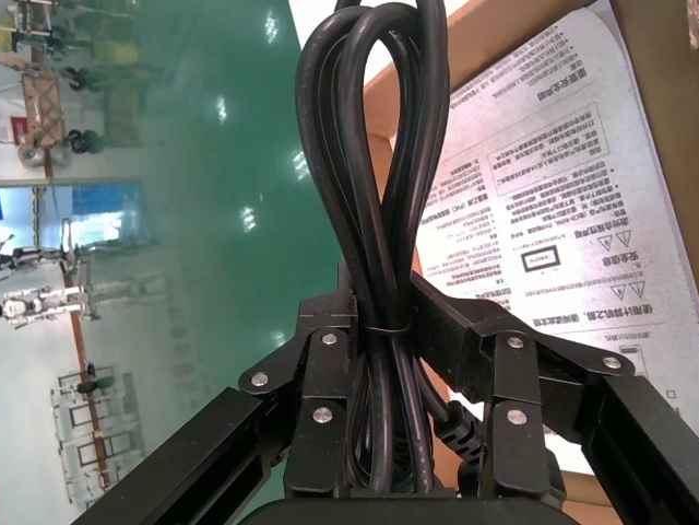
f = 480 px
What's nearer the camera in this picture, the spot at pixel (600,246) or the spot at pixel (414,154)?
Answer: The spot at pixel (414,154).
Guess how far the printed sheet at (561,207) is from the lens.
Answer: 21.9 centimetres.
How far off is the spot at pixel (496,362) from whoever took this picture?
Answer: 10.8 centimetres.
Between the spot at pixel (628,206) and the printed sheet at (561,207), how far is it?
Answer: 2.9 centimetres.
